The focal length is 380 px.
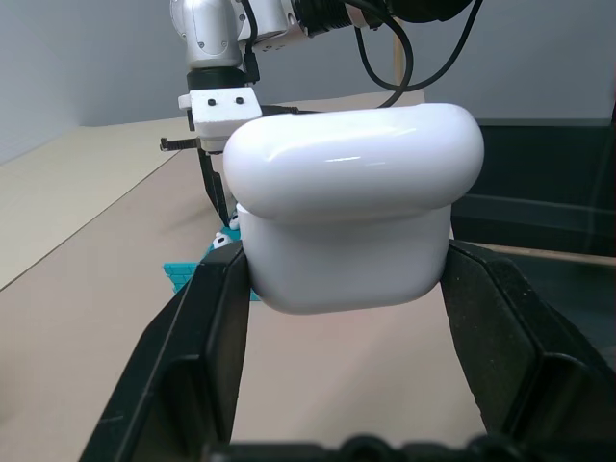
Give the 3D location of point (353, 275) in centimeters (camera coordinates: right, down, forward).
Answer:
(1.1, 1.0, 8.9)

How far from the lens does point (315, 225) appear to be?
0.273 feet

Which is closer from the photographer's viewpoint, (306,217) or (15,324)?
(306,217)

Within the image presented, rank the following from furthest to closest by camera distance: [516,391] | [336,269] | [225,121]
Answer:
1. [225,121]
2. [336,269]
3. [516,391]

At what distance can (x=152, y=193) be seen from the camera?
0.461m

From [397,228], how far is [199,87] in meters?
0.267

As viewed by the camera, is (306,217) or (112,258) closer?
(306,217)

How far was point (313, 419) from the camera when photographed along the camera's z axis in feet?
0.586

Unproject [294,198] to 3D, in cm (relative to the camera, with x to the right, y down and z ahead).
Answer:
(-0.2, -0.6, 7.1)

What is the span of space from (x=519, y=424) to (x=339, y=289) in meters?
0.043

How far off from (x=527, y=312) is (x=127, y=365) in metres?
0.067

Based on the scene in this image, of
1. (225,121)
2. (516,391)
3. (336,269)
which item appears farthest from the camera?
(225,121)

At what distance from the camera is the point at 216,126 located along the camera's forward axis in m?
0.258

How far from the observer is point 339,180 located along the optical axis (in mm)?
70

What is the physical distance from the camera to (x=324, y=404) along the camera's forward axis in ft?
0.606

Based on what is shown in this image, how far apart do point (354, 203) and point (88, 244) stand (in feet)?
1.234

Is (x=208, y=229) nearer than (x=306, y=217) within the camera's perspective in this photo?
No

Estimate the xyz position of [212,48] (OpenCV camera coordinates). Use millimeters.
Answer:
(-74, -145, 296)

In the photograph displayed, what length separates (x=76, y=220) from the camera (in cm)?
42.7

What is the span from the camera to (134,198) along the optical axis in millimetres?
458

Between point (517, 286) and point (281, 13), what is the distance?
1.057 ft

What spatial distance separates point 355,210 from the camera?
74 mm
